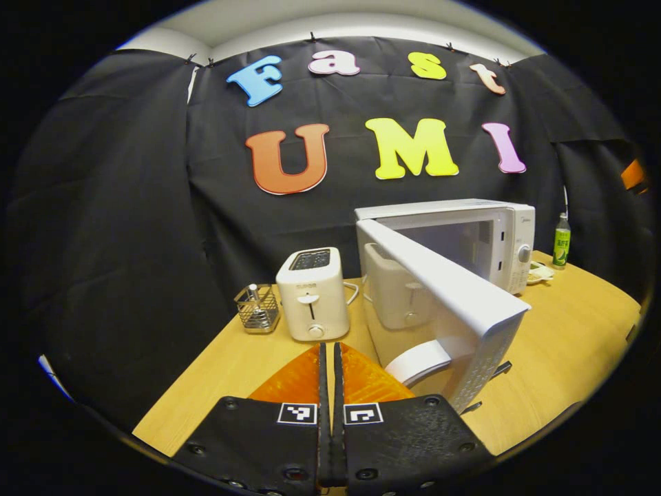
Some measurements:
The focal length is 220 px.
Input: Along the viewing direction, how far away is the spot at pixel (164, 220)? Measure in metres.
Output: About 0.583 metres.
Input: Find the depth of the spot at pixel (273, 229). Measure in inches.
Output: About 29.5 inches.
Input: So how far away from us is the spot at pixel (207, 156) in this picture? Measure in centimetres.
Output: About 67.9 centimetres.
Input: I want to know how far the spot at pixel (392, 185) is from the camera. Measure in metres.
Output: About 0.741 metres.
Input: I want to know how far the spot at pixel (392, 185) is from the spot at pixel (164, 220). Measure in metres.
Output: About 0.811 metres.
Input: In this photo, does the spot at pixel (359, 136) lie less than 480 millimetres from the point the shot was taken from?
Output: No.
